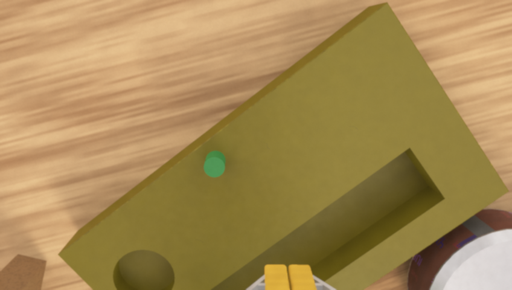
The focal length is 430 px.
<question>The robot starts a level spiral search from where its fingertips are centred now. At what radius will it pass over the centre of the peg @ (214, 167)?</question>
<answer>1.8 inches</answer>
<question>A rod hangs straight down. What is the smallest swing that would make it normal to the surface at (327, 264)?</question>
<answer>90°</answer>
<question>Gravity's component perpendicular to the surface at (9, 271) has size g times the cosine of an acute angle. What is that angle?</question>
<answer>90°</answer>
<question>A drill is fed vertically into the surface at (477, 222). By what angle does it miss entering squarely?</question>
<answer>90°</answer>
